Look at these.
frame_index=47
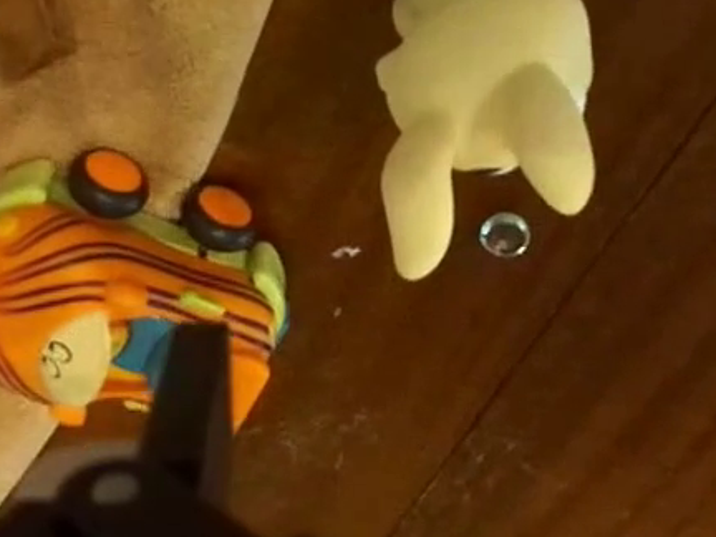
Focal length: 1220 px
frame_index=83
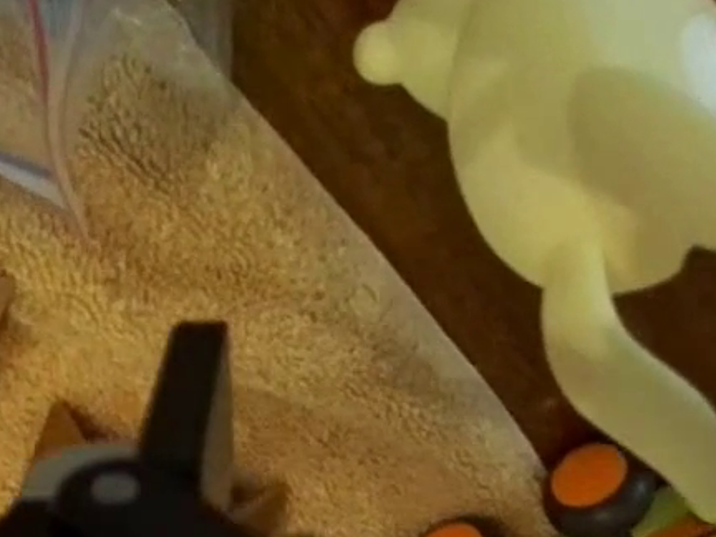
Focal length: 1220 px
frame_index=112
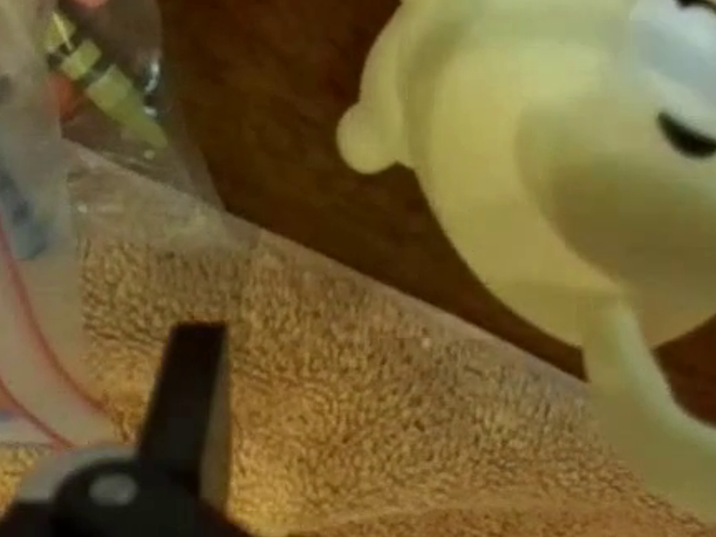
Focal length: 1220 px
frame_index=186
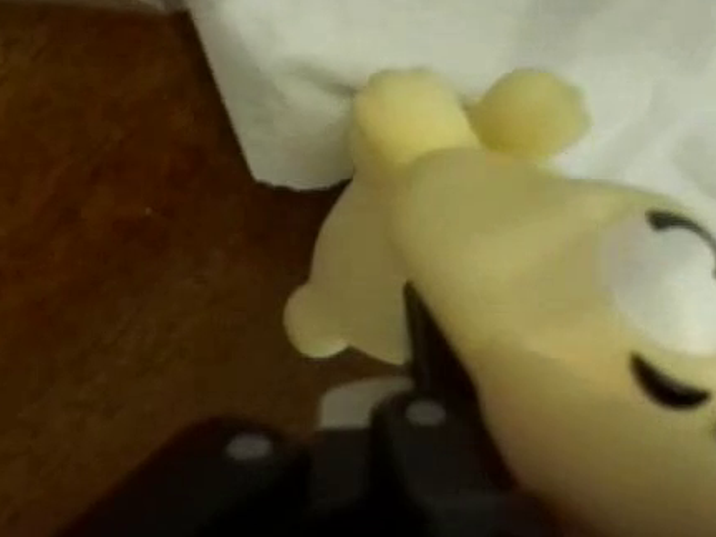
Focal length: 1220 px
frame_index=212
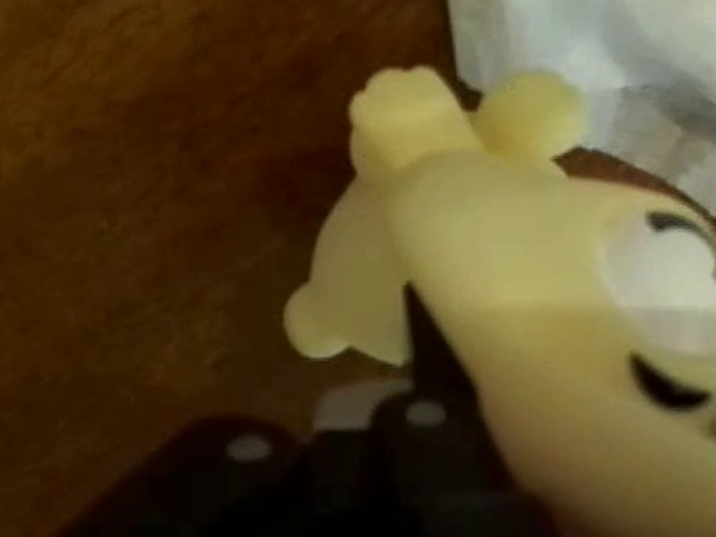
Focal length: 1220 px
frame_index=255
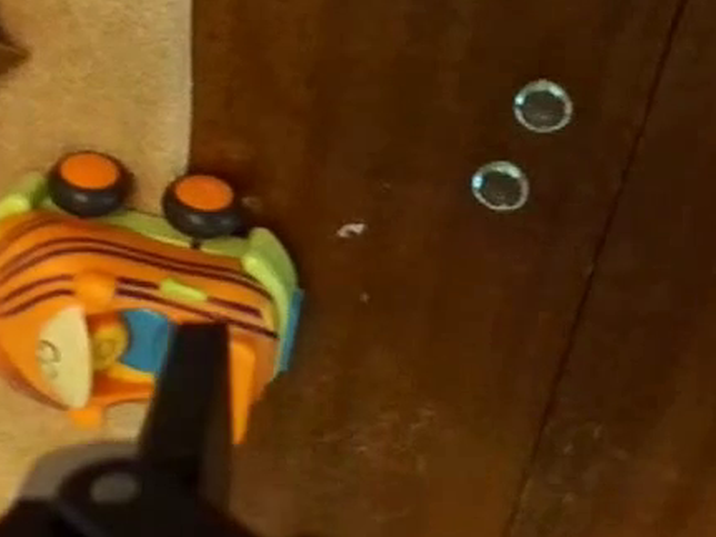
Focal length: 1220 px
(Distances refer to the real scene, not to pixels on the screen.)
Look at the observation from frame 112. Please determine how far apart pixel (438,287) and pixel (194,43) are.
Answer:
2.8 in
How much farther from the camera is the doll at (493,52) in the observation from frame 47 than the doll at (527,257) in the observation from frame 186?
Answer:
7.1 in
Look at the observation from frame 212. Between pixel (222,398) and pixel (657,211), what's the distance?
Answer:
4.6 in
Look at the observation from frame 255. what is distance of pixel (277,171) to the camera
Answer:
17.4 in
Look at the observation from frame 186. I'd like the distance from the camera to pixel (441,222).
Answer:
5.8 in
